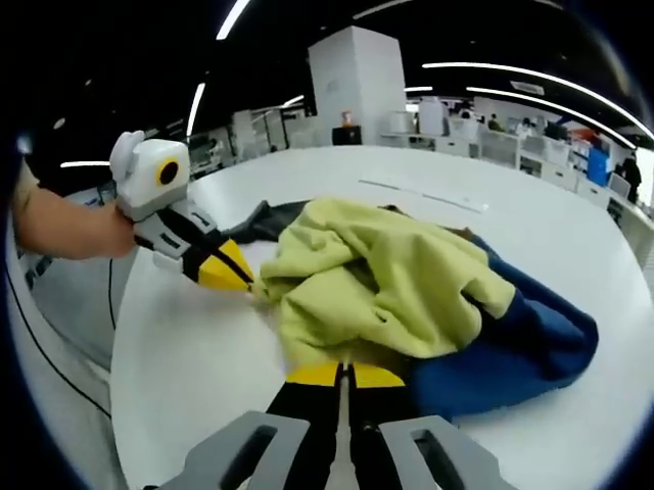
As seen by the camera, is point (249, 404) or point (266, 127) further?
point (266, 127)

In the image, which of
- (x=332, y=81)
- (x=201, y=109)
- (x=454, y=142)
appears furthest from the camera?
(x=201, y=109)

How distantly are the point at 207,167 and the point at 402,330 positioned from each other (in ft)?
18.199

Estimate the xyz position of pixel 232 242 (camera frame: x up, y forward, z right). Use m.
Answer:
(0.018, 0.195, -0.104)

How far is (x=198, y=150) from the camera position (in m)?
3.884

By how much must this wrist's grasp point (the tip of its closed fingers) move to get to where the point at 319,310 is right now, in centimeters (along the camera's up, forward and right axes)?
(2.4, 0.6, -2.3)

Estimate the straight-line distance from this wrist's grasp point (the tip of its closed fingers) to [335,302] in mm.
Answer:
33

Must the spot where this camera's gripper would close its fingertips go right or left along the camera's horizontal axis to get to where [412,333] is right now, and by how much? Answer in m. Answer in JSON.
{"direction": "right", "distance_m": 0.032}

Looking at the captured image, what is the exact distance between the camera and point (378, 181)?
0.459 m

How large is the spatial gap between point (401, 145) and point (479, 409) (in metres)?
3.208

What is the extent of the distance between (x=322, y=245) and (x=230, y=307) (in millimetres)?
109

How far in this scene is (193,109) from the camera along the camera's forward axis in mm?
3330

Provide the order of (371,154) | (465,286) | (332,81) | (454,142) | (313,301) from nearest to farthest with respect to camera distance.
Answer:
(465,286) → (313,301) → (371,154) → (454,142) → (332,81)

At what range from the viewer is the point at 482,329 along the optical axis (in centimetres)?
11.5

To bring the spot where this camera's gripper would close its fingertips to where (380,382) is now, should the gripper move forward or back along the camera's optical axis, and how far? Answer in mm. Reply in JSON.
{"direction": "back", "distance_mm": 47}

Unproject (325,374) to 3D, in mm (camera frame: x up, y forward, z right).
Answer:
(-50, 87, -5)

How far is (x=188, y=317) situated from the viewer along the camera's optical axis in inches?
7.27

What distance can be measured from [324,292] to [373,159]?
2.247 ft

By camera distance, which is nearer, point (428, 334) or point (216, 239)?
point (428, 334)

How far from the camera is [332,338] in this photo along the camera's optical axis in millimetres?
130

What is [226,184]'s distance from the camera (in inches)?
31.10

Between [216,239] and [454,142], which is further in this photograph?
[454,142]

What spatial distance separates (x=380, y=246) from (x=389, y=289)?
0.034m

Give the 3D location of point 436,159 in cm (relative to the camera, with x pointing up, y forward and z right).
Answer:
(35.9, 65.0, 35.1)

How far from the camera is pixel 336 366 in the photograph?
0.311ft

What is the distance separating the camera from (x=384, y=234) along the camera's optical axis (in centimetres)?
15.4

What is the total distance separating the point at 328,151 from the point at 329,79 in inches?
96.53
